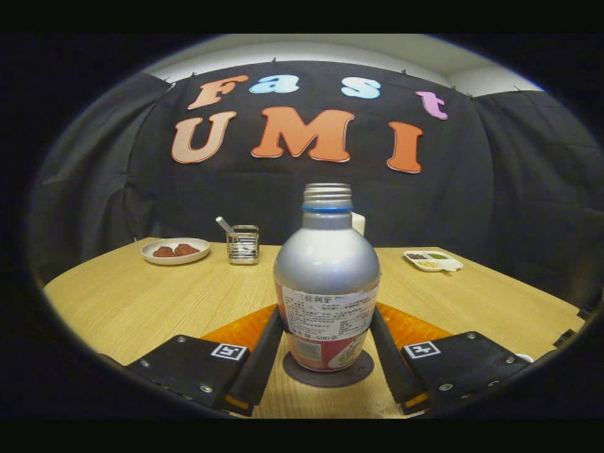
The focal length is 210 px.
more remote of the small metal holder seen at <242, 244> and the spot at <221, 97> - the spot at <221, 97>
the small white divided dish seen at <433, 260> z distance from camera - 0.52 meters
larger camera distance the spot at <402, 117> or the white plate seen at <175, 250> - the spot at <402, 117>
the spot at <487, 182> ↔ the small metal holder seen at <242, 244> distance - 1.13 meters
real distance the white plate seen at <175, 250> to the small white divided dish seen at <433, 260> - 0.77 meters
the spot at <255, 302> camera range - 0.32 meters
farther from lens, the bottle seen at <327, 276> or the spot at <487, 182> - the spot at <487, 182>
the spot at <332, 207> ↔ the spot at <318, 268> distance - 0.04 meters
